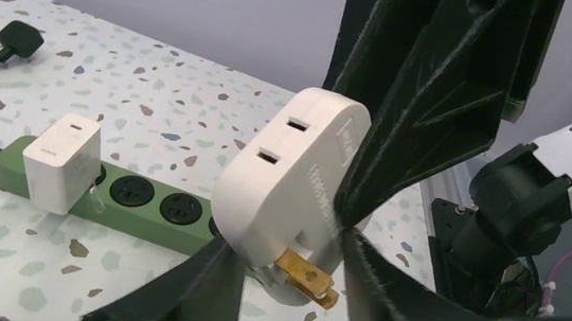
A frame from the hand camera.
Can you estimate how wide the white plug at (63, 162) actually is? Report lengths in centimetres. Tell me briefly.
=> My estimate is 7 cm.
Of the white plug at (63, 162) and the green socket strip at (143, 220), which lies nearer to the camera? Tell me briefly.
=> The closer one is the white plug.
